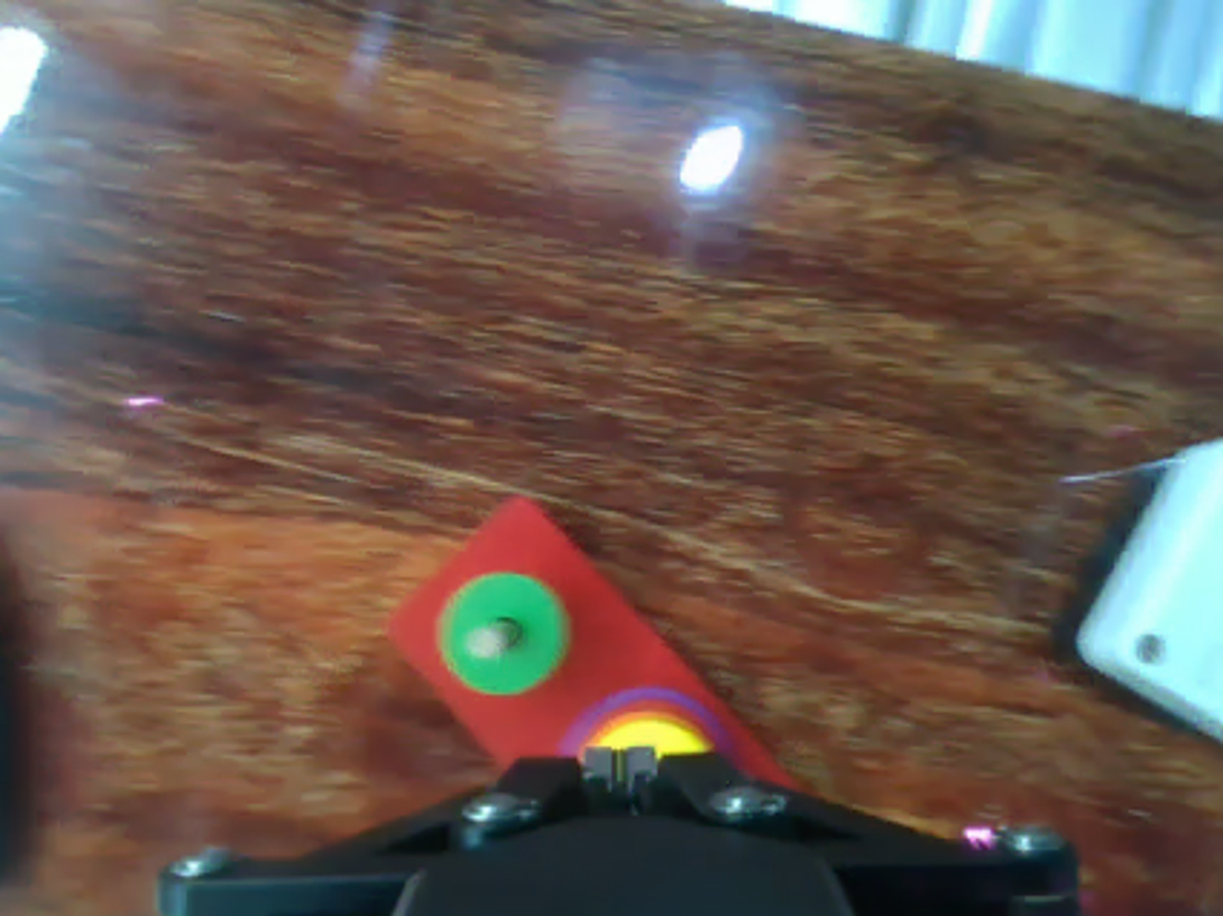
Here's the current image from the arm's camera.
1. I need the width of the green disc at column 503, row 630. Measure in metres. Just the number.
0.035
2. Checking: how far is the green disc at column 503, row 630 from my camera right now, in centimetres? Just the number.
35.2
